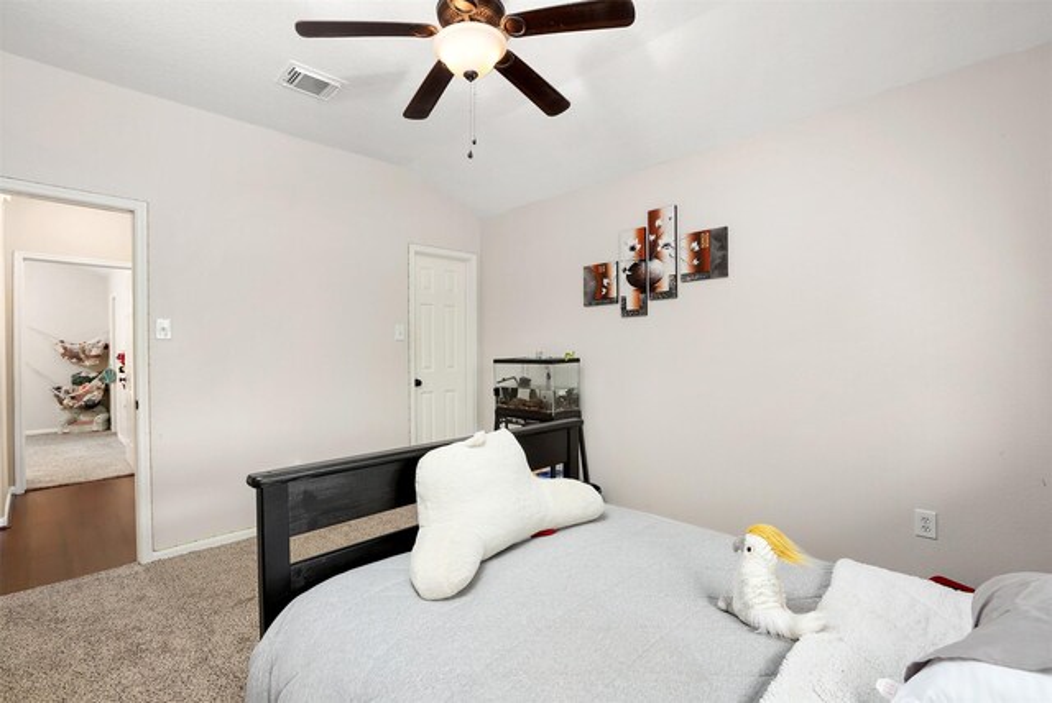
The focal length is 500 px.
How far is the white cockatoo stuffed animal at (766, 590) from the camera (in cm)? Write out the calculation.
Edge pixels: (772, 525), (772, 636)
Real size ≈ 24.5 cm
Apparent size = 636 - 525 = 111 px
Depth = focal length × real size / apparent size = 500 × 24.5 / 111 = 110.4 cm
